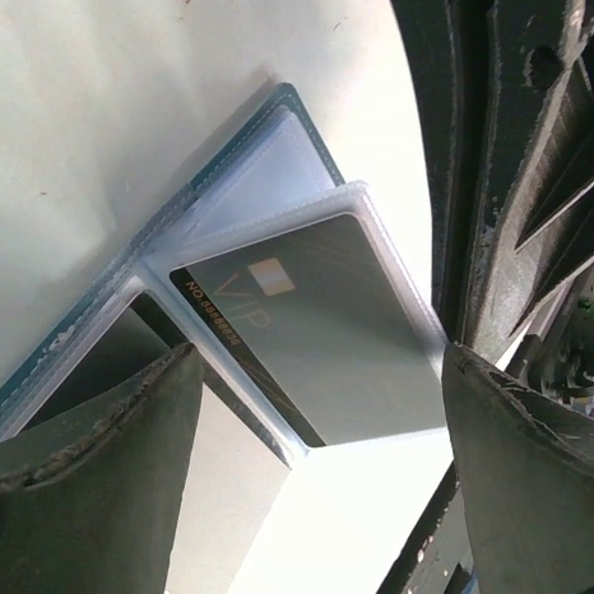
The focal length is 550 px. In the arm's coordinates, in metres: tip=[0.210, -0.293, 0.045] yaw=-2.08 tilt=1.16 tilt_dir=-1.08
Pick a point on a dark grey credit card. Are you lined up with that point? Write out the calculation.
Dark grey credit card: at (295, 301)
Where the gripper would land if lowered straight down: (301, 353)
Offset right in the image ≈ -0.009 m
Offset up in the image ≈ 0.014 m
Image right, in the arm's axes = (cos(yaw), sin(yaw)) = (cos(-2.08), sin(-2.08)) = (-0.487, -0.873)
Image up, in the arm's axes = (-sin(yaw), cos(yaw)) = (0.873, -0.487)
Move = offset right × image right + offset up × image up = -0.009 × (-0.487, -0.873) + 0.014 × (0.873, -0.487) = (0.017, 0.001) m
Target = tip + move = (0.210, -0.293) + (0.017, 0.001) = (0.227, -0.292) m
Distance to move = √(0.017² + 0.001²) = 0.017 m
Lined up (within 0.02 m)? 0.017 < 0.02, so yes
